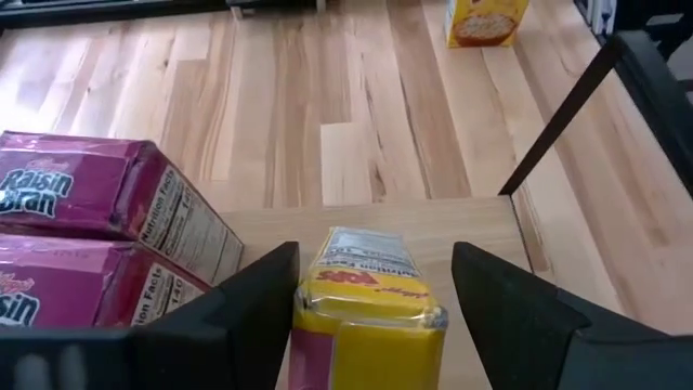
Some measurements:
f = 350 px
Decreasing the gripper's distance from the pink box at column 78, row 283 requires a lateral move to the left.
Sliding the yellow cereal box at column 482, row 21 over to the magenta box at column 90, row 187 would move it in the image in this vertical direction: down.
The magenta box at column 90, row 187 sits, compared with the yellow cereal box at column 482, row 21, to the left in the photo.
